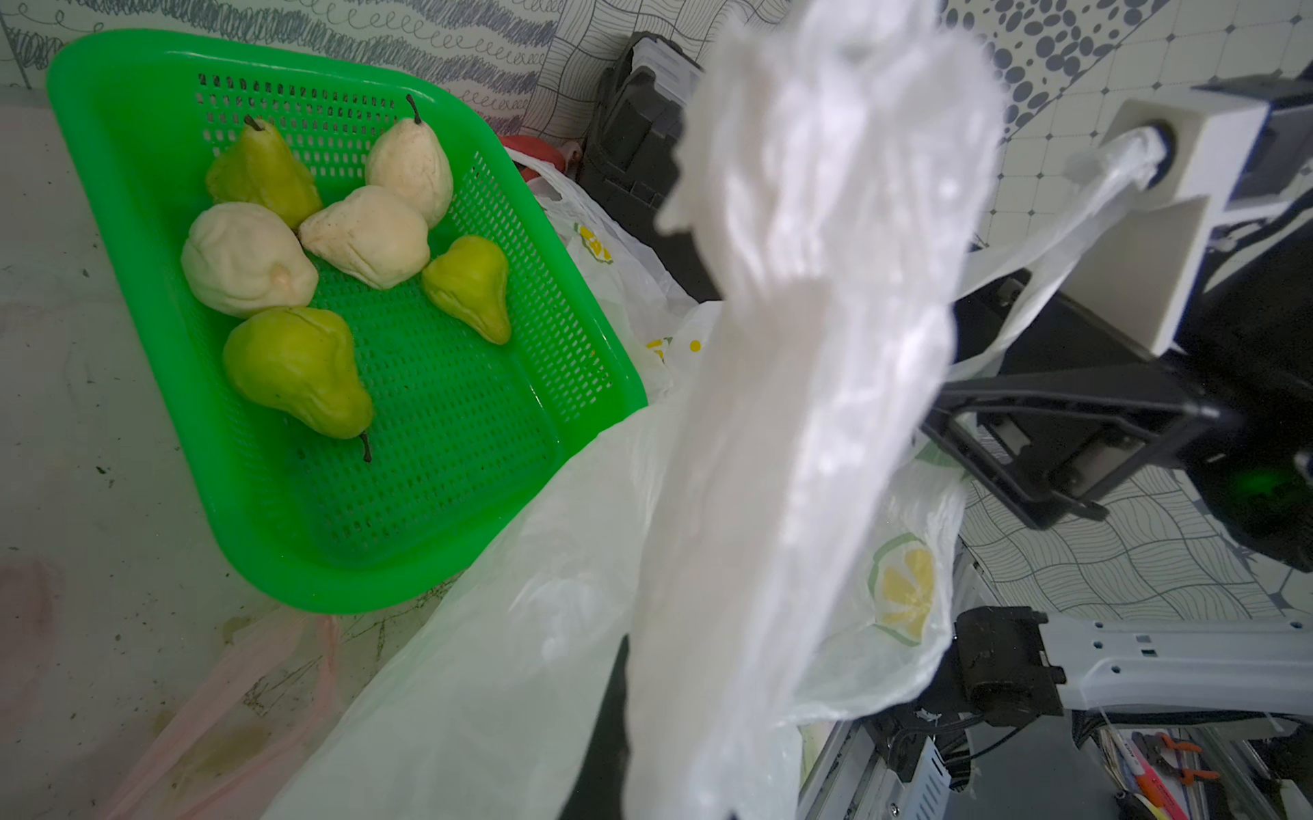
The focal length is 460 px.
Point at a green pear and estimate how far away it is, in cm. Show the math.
Location: (462, 277)
Edge pixels: (457, 318), (502, 250)
Size in the image = sqrt((502 - 457)^2 + (318 - 250)^2) = 82 px
Physical size: about 6.6 cm
Distance = focal length * physical size / size in the image = 460 * 6.6 / 82 = 37.0 cm
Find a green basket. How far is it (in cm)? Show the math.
Location: (344, 534)
Edge pixels: (147, 355), (539, 208)
Size in the image = sqrt((539 - 147)^2 + (355 - 208)^2) = 419 px
Physical size: about 27.1 cm
Distance = focal length * physical size / size in the image = 460 * 27.1 / 419 = 29.8 cm
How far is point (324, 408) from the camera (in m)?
0.29
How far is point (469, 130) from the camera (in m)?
0.41
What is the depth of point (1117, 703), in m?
0.38
